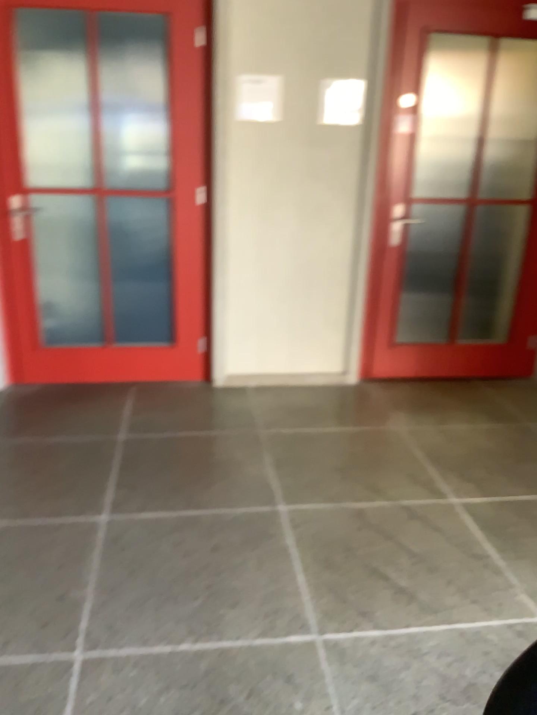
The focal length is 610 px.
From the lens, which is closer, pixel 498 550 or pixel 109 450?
pixel 498 550

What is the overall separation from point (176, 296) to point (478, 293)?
2075mm

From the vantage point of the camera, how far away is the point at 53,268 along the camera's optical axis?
4.20 meters

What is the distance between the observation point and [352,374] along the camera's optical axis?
12.4ft

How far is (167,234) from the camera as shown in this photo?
3.39 m

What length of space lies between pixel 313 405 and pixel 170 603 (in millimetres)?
1672

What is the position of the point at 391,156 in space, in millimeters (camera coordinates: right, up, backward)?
(690, 1127, -3424)

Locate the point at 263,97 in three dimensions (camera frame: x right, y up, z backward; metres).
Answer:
(-0.04, 1.35, -3.17)

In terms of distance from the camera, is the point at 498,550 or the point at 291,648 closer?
the point at 291,648

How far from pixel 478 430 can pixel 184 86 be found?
2375 millimetres

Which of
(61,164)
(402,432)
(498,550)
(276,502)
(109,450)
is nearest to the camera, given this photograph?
(498,550)

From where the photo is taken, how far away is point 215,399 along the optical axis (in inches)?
135

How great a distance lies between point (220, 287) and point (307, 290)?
51 centimetres

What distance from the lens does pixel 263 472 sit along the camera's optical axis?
270cm

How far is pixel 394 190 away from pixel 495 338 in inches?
52.1

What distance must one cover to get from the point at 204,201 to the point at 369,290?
1.11 metres

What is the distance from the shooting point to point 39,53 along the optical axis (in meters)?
3.75

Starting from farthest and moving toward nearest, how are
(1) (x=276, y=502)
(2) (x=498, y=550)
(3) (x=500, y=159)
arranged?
(3) (x=500, y=159)
(1) (x=276, y=502)
(2) (x=498, y=550)

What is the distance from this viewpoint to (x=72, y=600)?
192cm

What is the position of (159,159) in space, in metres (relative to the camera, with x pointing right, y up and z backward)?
(-0.60, 1.07, -3.29)

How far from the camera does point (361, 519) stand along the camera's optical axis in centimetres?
239

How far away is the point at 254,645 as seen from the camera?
177cm
